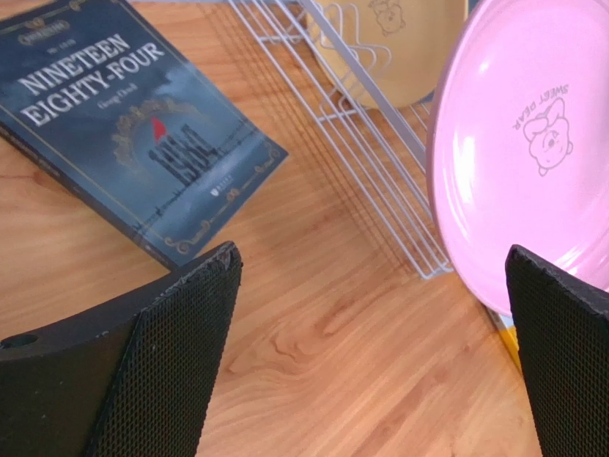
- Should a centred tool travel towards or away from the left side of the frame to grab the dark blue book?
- towards
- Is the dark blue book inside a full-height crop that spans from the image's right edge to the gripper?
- no
